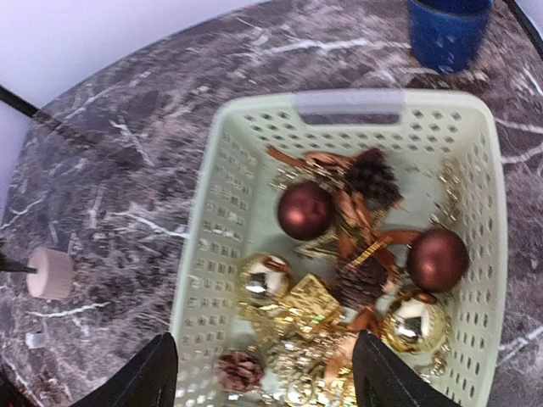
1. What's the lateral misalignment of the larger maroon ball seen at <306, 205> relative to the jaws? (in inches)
right by 1.2 in
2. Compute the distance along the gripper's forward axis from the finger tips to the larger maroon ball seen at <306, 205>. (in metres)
0.136 m
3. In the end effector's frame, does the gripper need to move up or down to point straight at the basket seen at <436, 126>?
up
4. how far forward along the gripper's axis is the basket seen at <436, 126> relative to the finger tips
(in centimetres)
13.2 cm
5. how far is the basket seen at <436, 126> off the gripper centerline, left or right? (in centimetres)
right by 12.9 cm
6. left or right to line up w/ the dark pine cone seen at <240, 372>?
left
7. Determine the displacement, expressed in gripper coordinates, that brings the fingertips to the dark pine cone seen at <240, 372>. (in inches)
left by 0.8 in, then down by 5.1 in, then forward by 2.7 in
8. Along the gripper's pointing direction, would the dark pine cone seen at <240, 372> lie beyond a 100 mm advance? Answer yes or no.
no
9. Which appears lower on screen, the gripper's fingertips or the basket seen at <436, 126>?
the gripper's fingertips
